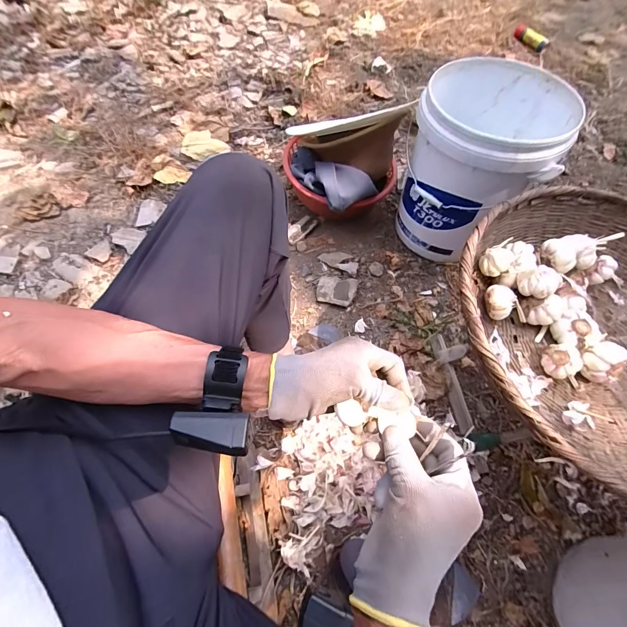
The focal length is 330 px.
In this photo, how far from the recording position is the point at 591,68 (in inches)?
57.45

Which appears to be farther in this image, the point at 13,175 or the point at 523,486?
the point at 13,175

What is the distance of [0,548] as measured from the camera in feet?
0.648

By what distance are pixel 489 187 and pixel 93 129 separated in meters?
1.274

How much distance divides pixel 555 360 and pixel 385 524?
1.169 feet

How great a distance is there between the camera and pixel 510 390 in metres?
0.353

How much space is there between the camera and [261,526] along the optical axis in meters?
0.625

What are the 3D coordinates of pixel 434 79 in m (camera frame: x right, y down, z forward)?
(0.274, -0.531, 0.746)

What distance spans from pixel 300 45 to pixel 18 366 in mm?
1803

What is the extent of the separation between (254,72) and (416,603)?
66.13 inches

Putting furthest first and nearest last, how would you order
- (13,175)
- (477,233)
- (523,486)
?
(13,175) → (523,486) → (477,233)

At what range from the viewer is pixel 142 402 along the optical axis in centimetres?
32.0

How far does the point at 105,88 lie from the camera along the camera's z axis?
123.2cm

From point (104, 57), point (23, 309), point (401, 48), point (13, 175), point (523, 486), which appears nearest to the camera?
point (23, 309)

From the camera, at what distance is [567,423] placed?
432 mm

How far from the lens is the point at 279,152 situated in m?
1.144

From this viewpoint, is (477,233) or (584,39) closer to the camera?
(477,233)

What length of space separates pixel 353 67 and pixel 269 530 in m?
1.714

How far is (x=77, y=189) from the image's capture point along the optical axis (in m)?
1.011

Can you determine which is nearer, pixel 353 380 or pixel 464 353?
pixel 353 380

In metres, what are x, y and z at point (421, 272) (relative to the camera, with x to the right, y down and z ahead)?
(0.307, -0.116, 0.934)

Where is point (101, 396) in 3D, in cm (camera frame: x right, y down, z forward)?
(-19.8, 7.8, 30.5)

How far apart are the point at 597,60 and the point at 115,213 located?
2.146 meters
